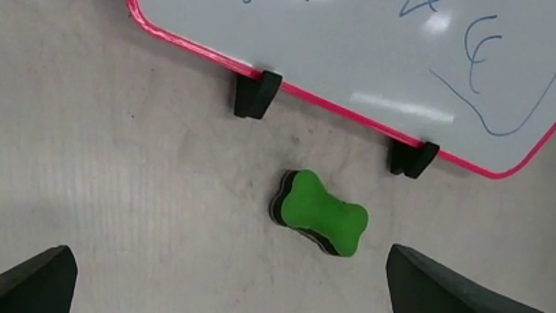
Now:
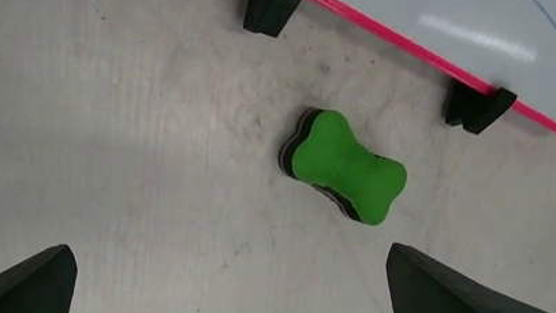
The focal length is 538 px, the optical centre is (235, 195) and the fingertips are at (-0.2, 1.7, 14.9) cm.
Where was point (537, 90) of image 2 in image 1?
[453, 141]
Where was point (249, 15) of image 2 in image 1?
[238, 105]
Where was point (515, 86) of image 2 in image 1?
[437, 139]
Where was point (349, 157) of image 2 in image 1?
[323, 205]
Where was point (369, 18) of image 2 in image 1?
[324, 99]
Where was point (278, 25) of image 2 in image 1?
[261, 110]
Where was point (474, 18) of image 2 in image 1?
[399, 93]
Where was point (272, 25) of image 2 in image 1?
[257, 111]
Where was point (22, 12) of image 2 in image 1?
[75, 118]
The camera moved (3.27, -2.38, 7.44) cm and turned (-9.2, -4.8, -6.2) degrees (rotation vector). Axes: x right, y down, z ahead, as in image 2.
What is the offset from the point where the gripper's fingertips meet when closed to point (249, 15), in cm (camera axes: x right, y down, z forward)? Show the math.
In image 1: (238, 105)
Lens distortion: small
With the camera's turn undone = (238, 105) rotated by (9.2, 4.8, 6.2) degrees = (299, 16)
Parallax in x = 299 - 249 = 50 px
Pixels from centre = 299 - 235 = 64 px
Depth = (focal length × move right - pixels from centre × move ahead) / parallax = (538 × 3.27 - 64 × 7.44) / 50 = (1759.26 - 476.16) / 50 = 1283.1 / 50 = 25.7 cm
Right of the camera = (x - centre x) × depth / focal length = (249 - 235) × 25.7 / 538 = 0.7 cm
Down from the camera = (y - centre y) × depth / focal length = (15 - 195) × 25.7 / 538 = -8.6 cm
From the fingertips = (right, down, depth) - fingertips = (0.7, -8.6, 25.7) - (-0.2, 1.7, 14.9) = (0.9, -10.3, 10.8) cm
Between the fingers? no
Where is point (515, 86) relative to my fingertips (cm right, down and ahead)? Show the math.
In image 1: (437, 139)
Lens distortion: small, but the point shifts too little to triangulate reliably
Depth by eye ≈ 29.7 cm
Right of the camera ≈ 15.6 cm
Down from the camera ≈ -6.1 cm
From the fingertips = (right, down, depth) - fingertips = (15.6, -6.1, 29.7) - (-0.2, 1.7, 14.9) = (15.8, -7.8, 14.8) cm
Between the fingers? no
